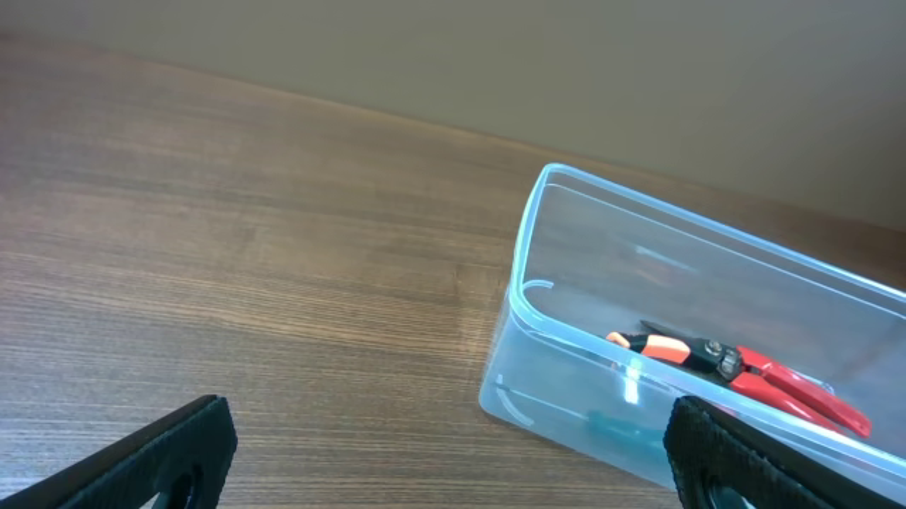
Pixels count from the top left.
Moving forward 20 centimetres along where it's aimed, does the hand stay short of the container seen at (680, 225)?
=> yes
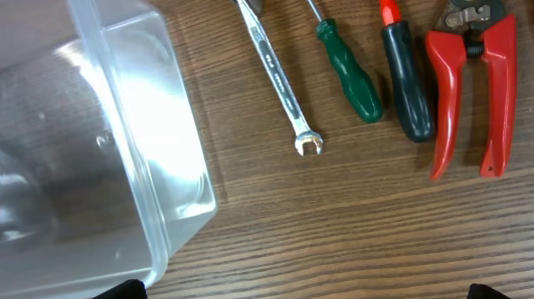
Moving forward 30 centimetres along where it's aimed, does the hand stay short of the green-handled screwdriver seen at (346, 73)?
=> no
